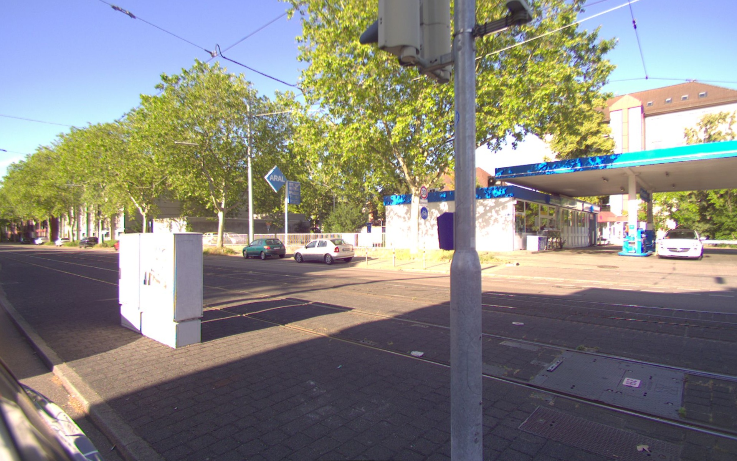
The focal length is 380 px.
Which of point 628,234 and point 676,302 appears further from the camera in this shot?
point 628,234

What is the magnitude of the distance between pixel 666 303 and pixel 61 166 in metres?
66.9

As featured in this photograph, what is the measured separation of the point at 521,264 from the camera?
17.9 meters

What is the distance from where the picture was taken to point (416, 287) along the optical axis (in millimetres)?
10015

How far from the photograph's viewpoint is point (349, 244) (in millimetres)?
21783

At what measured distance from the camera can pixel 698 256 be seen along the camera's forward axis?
59.2 feet

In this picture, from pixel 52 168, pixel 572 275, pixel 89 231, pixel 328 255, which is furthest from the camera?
pixel 89 231

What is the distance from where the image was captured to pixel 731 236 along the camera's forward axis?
3660cm

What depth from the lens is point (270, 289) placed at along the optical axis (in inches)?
382

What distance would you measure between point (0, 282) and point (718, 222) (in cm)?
5363

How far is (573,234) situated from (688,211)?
46.6 feet

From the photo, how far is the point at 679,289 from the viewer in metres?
10.4

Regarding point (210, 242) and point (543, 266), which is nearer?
point (543, 266)

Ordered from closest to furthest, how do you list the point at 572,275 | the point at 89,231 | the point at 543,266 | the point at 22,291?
the point at 22,291 < the point at 572,275 < the point at 543,266 < the point at 89,231

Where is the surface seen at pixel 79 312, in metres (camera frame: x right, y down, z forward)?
(-5.24, 1.50, 7.08)

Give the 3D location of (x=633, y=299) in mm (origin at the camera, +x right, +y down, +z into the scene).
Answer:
(5645, 1412, 7974)

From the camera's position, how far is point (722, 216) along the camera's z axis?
120 ft

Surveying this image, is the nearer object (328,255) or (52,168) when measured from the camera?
(328,255)

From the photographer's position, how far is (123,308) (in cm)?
749

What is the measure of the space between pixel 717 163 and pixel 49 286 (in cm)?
2788

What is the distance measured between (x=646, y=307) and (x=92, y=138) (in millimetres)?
50318

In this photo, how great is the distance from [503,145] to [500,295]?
14.2 meters

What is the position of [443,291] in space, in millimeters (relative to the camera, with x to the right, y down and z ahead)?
(1961, 1474, 9346)
